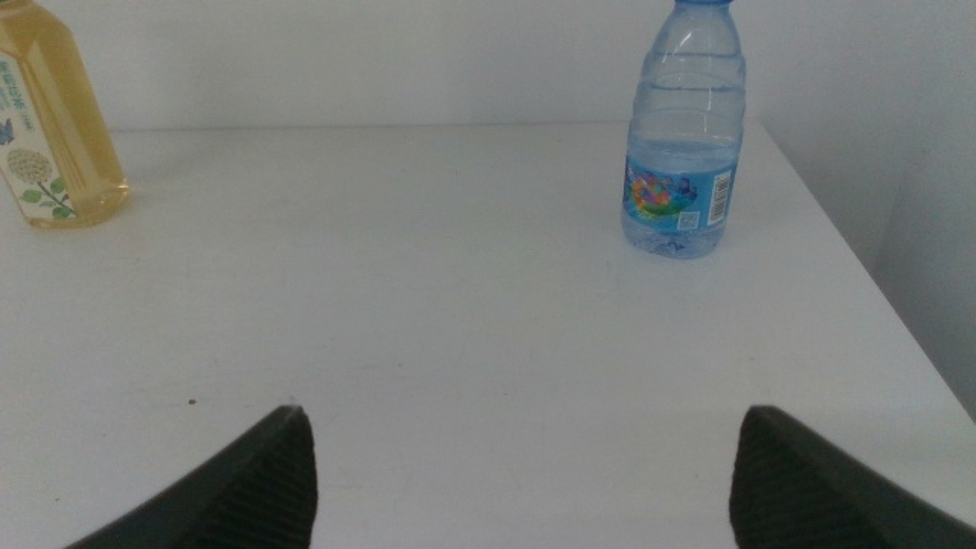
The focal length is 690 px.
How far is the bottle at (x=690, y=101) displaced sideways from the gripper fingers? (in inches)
4.1 to the right
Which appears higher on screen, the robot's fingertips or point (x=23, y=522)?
the robot's fingertips
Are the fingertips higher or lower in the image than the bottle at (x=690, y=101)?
lower
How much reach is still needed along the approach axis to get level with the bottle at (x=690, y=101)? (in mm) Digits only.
293
